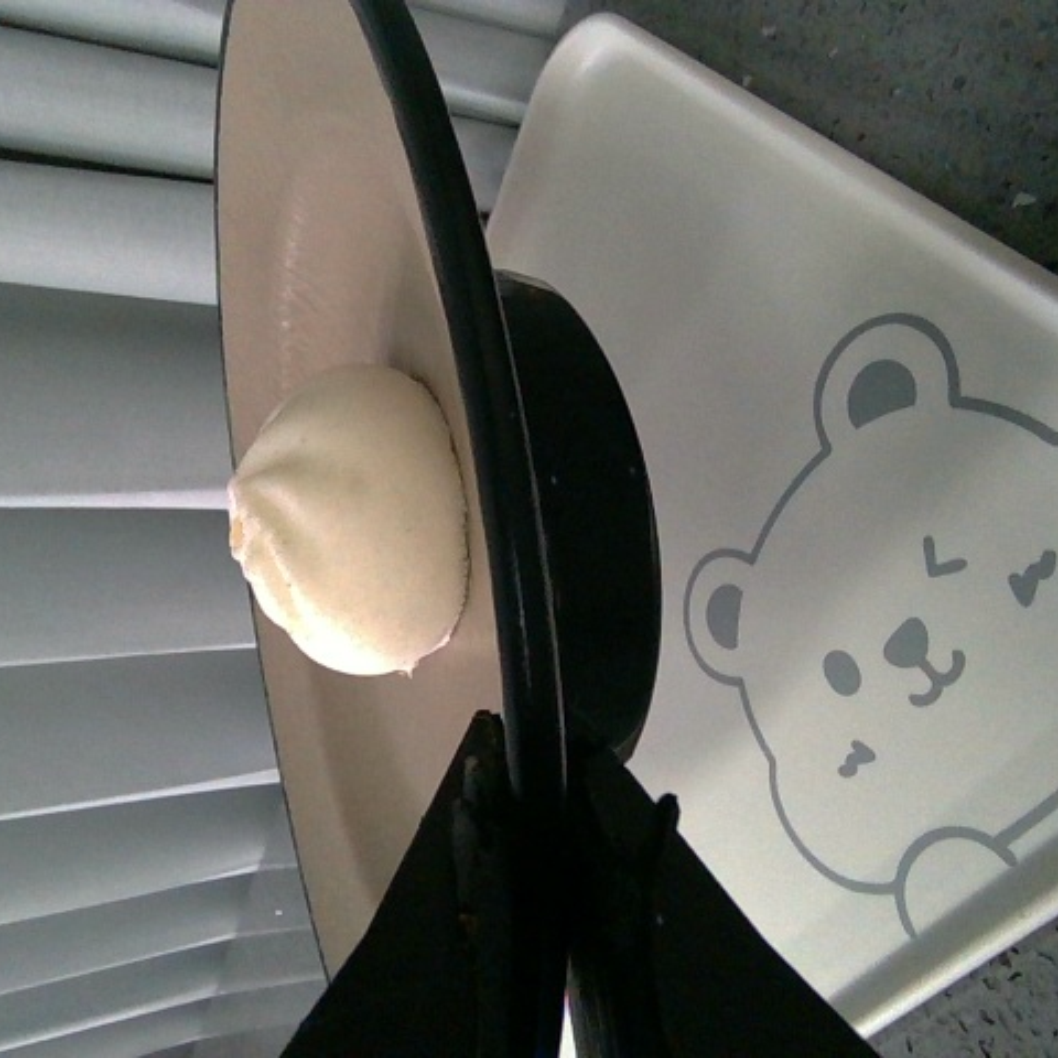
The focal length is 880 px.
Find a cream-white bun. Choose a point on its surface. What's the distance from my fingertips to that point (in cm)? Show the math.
Where the fingertips would meet: at (501, 737), depth ≈ 10.0 cm
Cream-white bun: at (347, 494), depth ≈ 14.2 cm
Forward = object depth − fingertip depth = 14.2 − 10.0 = 4.2 cm
Right of the fingertips ≈ -2.2 cm
Down from the fingertips ≈ -3.0 cm
Straight-line distance = √(forward² + right² + down²) = √(4.2² + (-2.2)² + (-3.0)²) = 5.6 cm
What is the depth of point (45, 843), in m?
0.620
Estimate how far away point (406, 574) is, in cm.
14.2
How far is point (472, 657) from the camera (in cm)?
15.4
